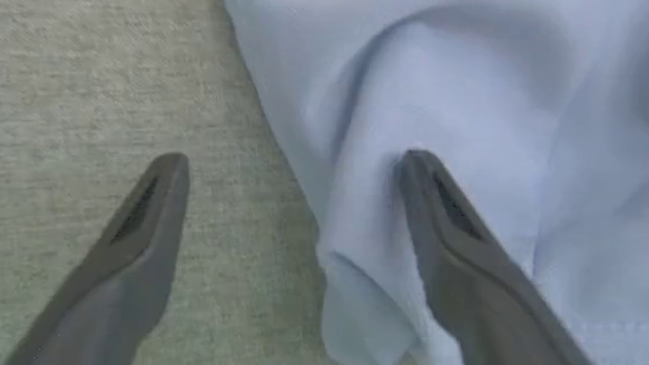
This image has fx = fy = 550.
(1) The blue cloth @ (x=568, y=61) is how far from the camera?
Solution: ~119 millimeters
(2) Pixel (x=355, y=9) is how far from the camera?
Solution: ~111 millimeters
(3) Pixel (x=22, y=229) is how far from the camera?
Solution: ~116 millimeters
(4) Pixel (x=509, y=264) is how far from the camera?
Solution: ~82 millimeters
